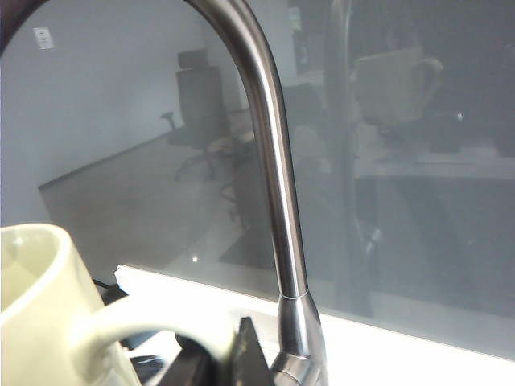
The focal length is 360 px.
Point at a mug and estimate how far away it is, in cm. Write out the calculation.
Pixel: (394, 88)
Edge pixels: (393, 51), (406, 122)
Apparent size = √((406 − 393)² + (122 − 51)²) = 72 px
True size ≈ 5.3 cm
Depth = focal length × true size ÷ apparent size = 360 × 5.3 ÷ 72 = 26.5 cm
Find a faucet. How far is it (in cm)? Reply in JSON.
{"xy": [299, 365], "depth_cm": 30.7}
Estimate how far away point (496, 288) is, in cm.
29.6
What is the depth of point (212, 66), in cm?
33.5
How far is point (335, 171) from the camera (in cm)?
32.1
